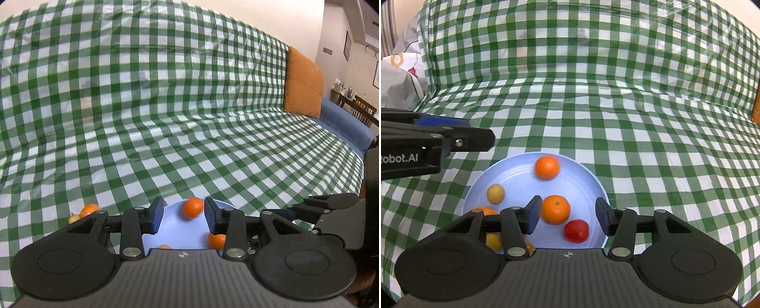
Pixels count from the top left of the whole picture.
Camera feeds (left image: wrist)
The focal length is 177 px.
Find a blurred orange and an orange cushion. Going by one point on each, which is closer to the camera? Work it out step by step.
Blurred orange: at (193, 208), depth ≈ 28.4 cm
Orange cushion: at (304, 83), depth ≈ 87.2 cm
Comparison: 28.4 < 87.2
Answer: blurred orange
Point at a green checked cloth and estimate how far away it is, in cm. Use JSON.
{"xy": [165, 106], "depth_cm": 57.8}
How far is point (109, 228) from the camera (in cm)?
8.7
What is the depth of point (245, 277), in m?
0.05
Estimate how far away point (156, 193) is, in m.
0.34
